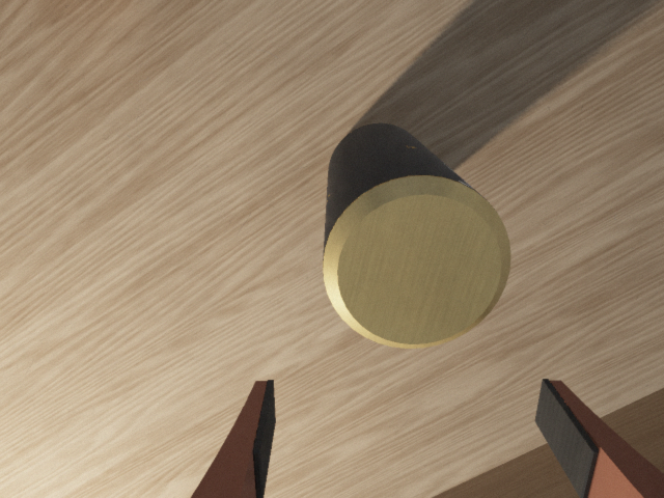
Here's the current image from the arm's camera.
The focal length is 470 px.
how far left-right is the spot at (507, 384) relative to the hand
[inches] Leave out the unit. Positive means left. -3.7
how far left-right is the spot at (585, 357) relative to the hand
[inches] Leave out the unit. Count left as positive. -5.5
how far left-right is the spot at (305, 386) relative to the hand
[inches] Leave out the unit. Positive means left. 1.4
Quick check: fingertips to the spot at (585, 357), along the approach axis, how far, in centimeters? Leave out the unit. 15.4
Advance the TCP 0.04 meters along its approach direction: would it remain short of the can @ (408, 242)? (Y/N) N
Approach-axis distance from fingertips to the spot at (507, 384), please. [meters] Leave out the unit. 0.155
